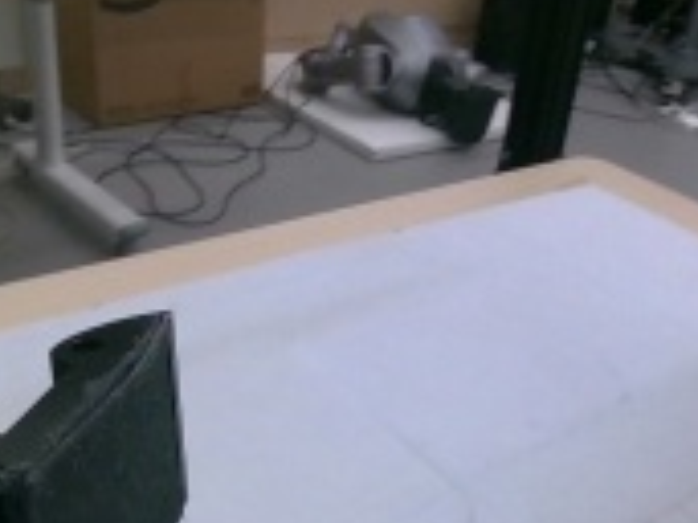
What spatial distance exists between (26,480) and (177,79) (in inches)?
100.75

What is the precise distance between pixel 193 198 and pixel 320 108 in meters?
0.676

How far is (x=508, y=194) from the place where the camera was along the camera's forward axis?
680mm

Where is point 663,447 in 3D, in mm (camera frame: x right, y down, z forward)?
(147, 87, 400)

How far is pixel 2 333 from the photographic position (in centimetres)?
43.8

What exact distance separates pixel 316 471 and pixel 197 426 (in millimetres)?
57

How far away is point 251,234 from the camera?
0.583m

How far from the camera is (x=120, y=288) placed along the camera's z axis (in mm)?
487

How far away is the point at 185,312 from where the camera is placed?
466 mm

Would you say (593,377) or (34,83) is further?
(34,83)

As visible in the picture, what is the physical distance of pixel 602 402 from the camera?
1.399 ft

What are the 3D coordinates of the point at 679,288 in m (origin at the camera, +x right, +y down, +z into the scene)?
(0.207, 0.017, 0.542)

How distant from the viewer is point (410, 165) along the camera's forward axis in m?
2.412

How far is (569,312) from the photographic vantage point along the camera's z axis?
19.77 inches

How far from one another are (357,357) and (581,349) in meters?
0.123

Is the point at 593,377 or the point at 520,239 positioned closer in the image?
the point at 593,377

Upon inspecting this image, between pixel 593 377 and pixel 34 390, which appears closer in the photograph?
pixel 34 390

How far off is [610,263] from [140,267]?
29.1 cm

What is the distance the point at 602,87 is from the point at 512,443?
318.8 centimetres

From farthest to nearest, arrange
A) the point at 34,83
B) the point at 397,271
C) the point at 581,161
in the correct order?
the point at 34,83 > the point at 581,161 > the point at 397,271

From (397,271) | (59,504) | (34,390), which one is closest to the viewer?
(59,504)

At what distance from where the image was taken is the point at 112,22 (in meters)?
2.346

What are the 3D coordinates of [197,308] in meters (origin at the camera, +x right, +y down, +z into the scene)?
(-0.078, 0.025, 0.470)
